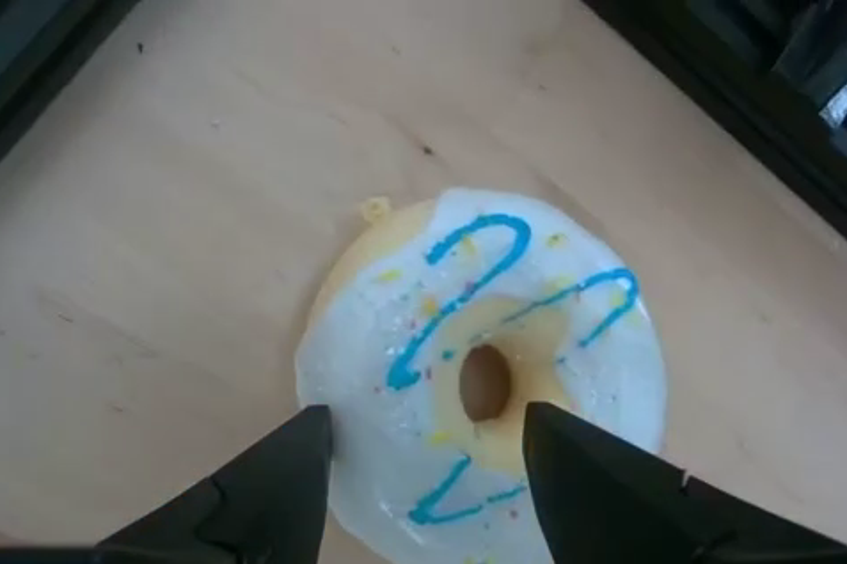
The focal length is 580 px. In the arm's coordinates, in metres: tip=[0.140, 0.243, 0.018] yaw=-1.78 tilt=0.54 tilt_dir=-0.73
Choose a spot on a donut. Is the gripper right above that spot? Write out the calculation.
Donut: pixel (474, 277)
Where the gripper would land: (425, 423)
Error right in the picture ≈ 0.009 m
Error up in the picture ≈ 0.029 m
Picture right, in the arm's axes = (cos(yaw), sin(yaw)) = (cos(-1.78), sin(-1.78)) = (-0.208, -0.978)
Picture up, in the arm's axes = (-sin(yaw), cos(yaw)) = (0.978, -0.208)
Move = error right × picture right + error up × picture up = 0.009 × (-0.208, -0.978) + 0.029 × (0.978, -0.208) = (0.026, -0.015) m
Goal = tip + move = (0.140, 0.243) + (0.026, -0.015) = (0.166, 0.228) m
Length of the move = √(0.026² + (-0.015)²) = 0.030 m
Lined up (within 0.02 m)? 0.030 ≥ 0.02, so no
